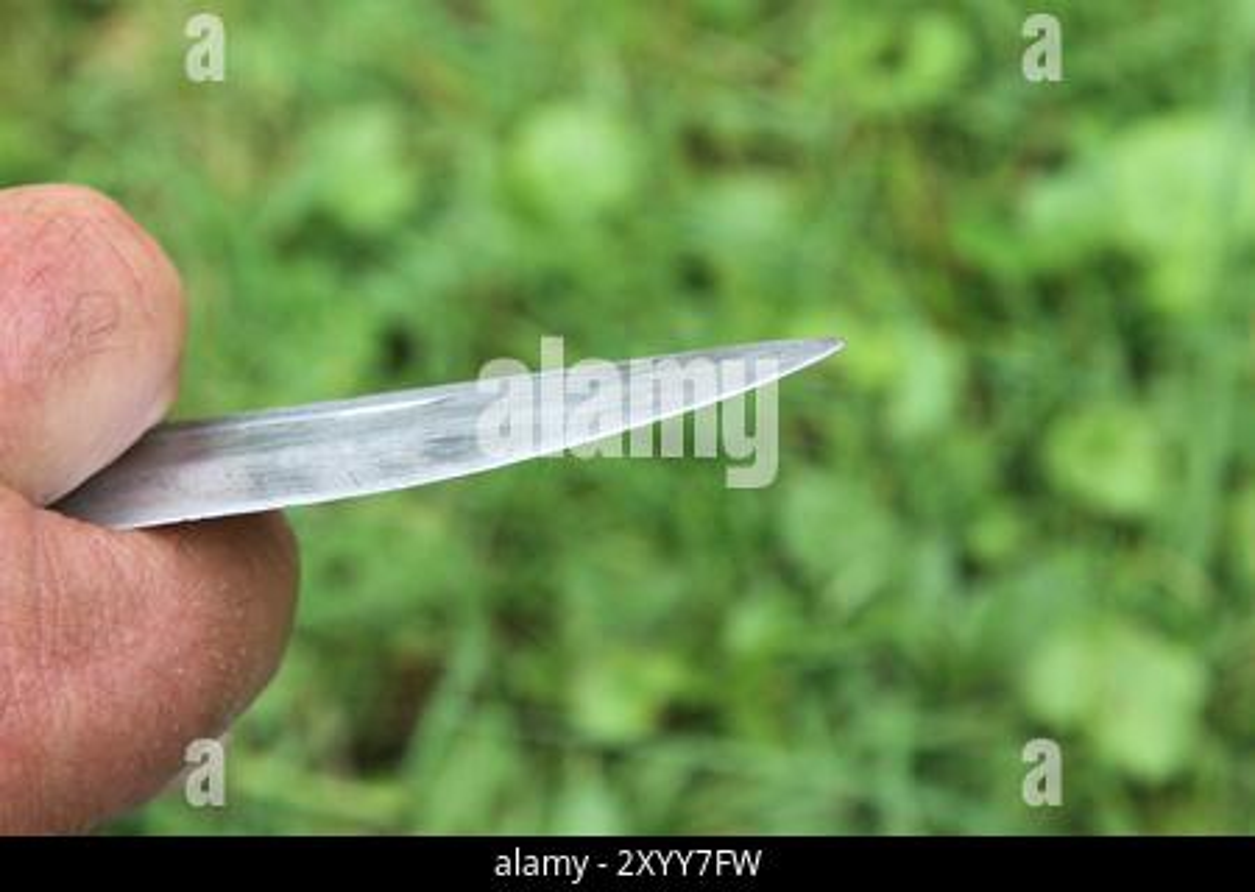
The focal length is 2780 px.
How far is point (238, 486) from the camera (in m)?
0.190
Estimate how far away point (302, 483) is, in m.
0.189
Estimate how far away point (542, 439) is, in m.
0.189
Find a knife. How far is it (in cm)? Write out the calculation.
Pixel: (414, 436)
Edges: (57, 508), (838, 347)
Span in the image = √((838 − 57)² + (508 − 347)²) = 797 px
Physical span ≈ 5.5 cm
Depth = focal length × physical span / span in the image = 2780 × 5.5 / 797 = 19.2 cm
